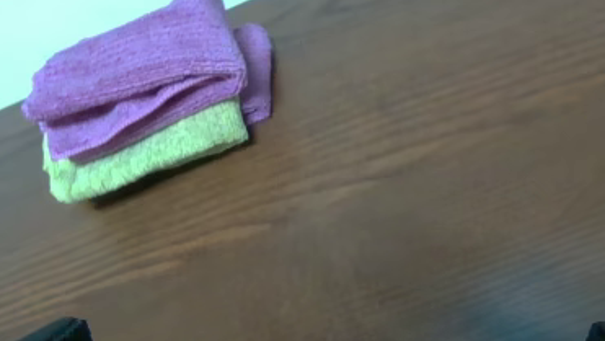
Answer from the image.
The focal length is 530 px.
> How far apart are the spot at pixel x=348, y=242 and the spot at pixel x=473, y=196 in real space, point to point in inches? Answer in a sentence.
As the crow flies, the spot at pixel x=348, y=242 to the spot at pixel x=473, y=196 is 2.9 inches.
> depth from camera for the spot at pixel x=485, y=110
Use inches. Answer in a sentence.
The spot at pixel x=485, y=110 appears at a camera distance of 13.1 inches.
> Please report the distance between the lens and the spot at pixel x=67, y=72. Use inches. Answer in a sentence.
From the viewpoint of this photo, the spot at pixel x=67, y=72 is 15.0 inches away.
